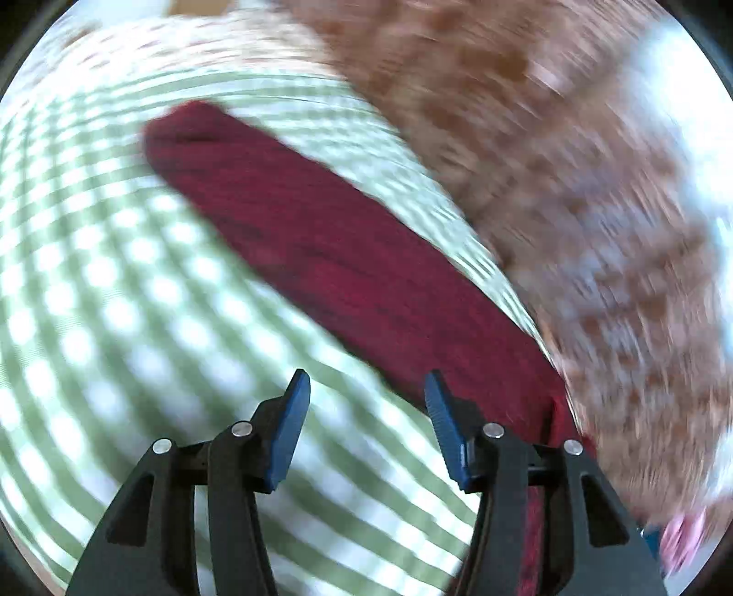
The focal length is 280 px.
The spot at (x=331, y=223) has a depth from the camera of 0.19m.
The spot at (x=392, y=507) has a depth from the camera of 0.12m.
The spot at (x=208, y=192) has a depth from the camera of 0.14m.
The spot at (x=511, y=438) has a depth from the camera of 0.07m.
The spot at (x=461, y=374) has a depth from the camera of 0.20m.
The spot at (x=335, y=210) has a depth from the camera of 0.20m.
